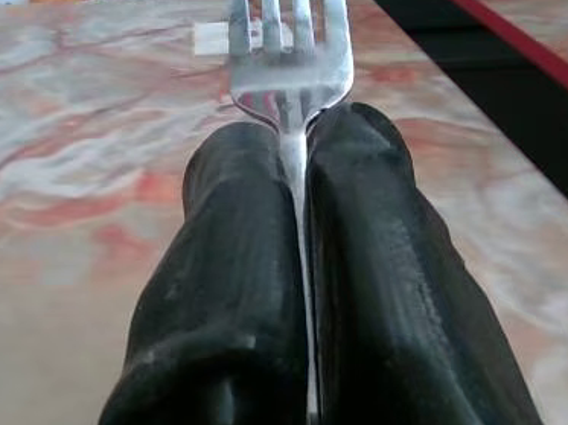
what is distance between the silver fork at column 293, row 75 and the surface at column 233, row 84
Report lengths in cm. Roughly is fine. 1cm.
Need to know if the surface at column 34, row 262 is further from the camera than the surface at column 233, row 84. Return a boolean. True
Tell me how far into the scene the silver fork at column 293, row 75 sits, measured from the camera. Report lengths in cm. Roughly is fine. 12cm.
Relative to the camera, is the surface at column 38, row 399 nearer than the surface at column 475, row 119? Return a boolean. True
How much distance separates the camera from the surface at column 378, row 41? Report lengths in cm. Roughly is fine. 61cm.
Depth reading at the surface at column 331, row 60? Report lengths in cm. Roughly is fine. 12cm.
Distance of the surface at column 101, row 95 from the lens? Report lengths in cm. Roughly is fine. 49cm.
